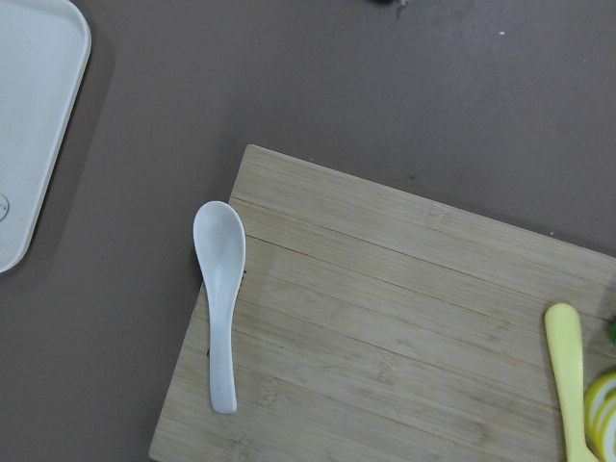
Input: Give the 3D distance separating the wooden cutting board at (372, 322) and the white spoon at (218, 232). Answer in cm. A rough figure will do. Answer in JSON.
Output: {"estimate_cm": 12}
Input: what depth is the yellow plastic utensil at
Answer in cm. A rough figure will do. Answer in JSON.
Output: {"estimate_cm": 29}
